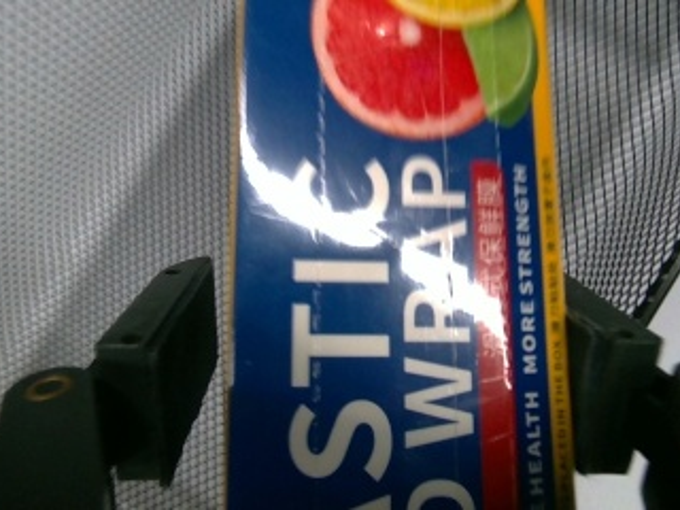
Input: Find a plastic wrap box and give the pixel.
Output: (x=392, y=319)
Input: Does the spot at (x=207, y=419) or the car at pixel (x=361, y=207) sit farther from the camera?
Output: The camera can't see the car from here.
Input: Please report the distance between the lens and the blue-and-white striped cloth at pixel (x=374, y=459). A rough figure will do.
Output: I can't tell, because I don't see any blue-and-white striped cloth.
